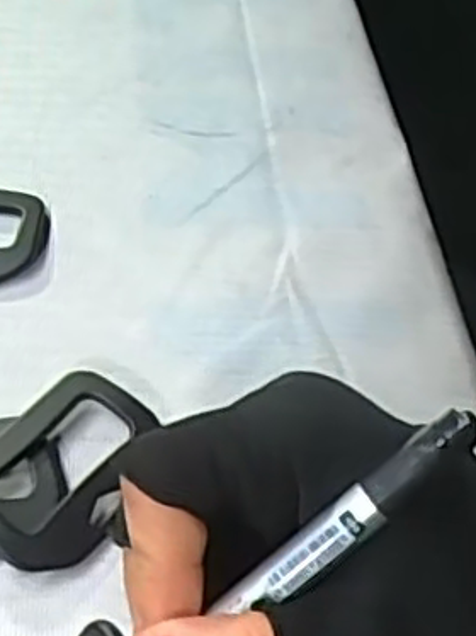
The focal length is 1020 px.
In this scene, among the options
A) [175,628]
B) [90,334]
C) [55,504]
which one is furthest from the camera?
[90,334]

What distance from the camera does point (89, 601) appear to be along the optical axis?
0.271 metres

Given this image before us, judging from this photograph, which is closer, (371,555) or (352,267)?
(371,555)

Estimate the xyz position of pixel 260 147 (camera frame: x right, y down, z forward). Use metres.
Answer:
(0.008, -0.063, 0.382)

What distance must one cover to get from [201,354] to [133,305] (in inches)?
1.14

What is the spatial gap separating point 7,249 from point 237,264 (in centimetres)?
7.7

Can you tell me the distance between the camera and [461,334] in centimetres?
34.8

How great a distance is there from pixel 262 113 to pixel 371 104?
4.4 cm

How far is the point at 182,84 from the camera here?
0.394m

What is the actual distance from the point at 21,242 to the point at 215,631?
164 mm

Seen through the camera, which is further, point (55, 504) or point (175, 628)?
point (55, 504)

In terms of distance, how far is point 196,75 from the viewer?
1.303 feet

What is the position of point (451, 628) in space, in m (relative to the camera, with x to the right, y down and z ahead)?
(0.046, 0.068, 0.233)

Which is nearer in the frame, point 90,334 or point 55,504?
point 55,504

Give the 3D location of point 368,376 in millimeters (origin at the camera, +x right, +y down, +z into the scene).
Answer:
(41, 18, 330)

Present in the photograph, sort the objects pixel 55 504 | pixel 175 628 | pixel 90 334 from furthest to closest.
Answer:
pixel 90 334, pixel 55 504, pixel 175 628

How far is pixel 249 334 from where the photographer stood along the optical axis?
0.330m

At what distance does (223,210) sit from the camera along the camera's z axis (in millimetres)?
362

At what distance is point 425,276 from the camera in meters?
0.357

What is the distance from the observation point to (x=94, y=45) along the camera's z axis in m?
0.401

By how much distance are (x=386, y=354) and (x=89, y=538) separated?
115 mm

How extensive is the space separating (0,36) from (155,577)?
0.253 metres

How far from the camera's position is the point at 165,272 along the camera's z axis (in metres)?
0.342
